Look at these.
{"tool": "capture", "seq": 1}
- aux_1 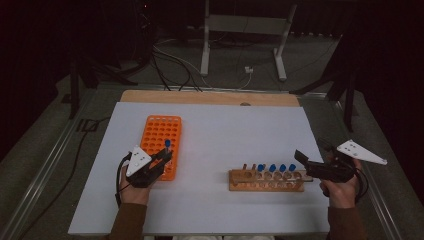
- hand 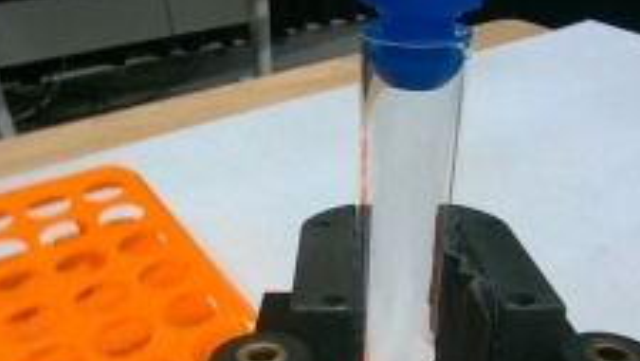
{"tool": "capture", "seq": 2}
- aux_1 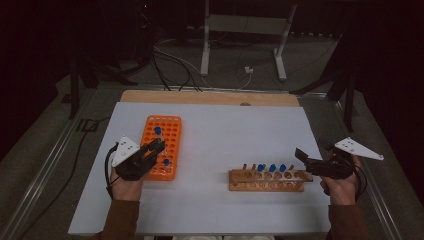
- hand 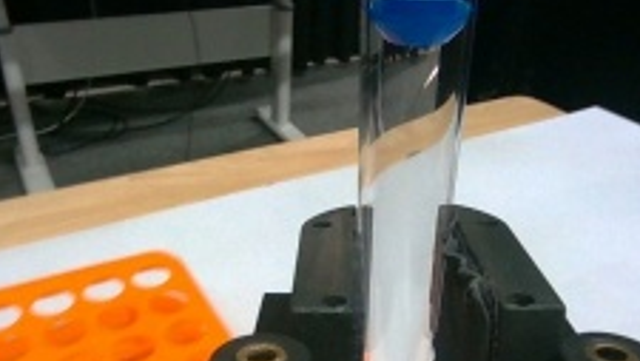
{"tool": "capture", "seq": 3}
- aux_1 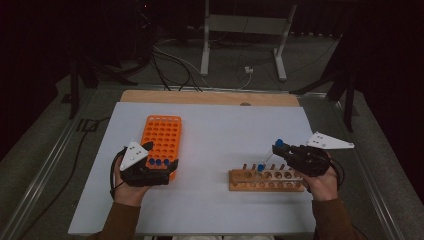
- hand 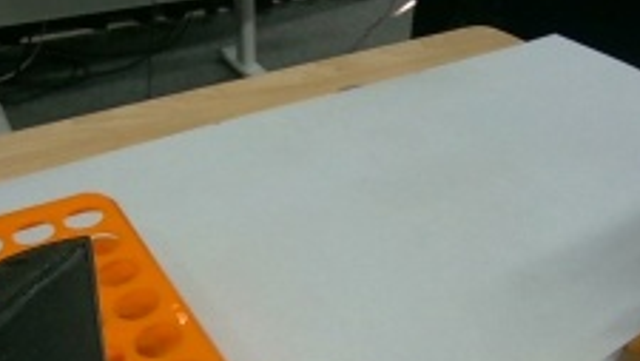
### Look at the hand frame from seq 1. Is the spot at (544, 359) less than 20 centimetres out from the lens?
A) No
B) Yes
B

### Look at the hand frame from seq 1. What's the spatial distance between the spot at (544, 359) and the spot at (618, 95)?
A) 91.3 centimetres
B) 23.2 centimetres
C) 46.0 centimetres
C

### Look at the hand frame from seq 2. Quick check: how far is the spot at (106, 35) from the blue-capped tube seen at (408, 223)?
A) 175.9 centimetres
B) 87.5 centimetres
A

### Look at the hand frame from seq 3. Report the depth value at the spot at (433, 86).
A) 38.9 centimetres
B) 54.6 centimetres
B

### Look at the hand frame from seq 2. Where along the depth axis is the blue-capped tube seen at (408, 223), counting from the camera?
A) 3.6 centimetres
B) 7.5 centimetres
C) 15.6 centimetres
B

